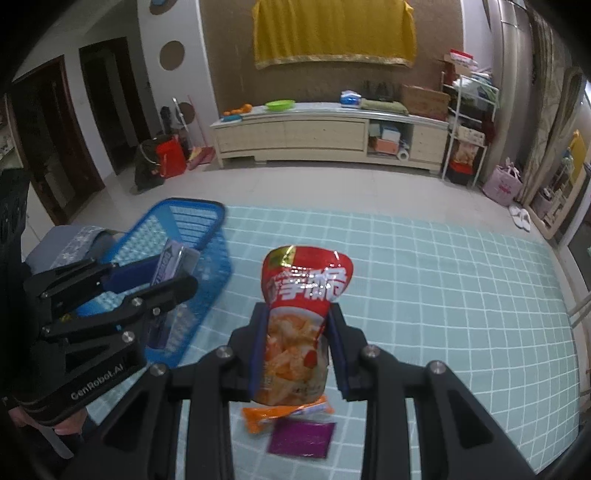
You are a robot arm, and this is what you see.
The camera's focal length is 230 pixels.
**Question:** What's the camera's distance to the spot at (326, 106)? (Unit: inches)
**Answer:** Looks like 51.6 in.

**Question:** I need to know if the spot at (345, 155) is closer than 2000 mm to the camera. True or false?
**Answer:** true

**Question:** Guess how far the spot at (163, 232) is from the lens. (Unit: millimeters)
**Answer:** 374 mm from the camera.

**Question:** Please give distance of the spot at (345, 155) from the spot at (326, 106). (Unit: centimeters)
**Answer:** roughly 38.1 cm

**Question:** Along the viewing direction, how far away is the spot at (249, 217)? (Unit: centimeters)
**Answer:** Maybe 49.4 cm.

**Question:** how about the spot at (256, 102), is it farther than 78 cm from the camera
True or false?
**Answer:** true

